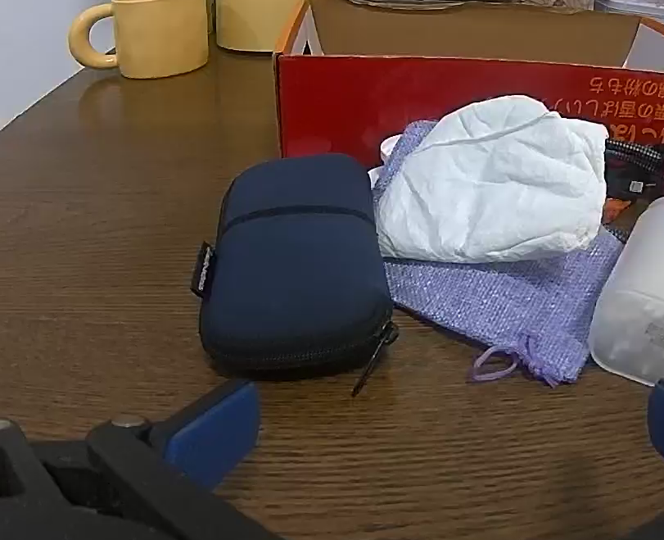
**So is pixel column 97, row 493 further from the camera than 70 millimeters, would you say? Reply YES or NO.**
YES

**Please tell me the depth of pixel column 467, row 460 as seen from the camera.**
roughly 184 millimeters

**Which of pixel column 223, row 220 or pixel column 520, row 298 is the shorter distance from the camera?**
pixel column 520, row 298

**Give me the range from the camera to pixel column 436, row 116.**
roughly 335 millimeters

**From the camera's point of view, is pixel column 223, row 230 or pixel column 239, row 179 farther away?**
pixel column 239, row 179

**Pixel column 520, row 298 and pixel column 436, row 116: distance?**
roughly 146 millimeters

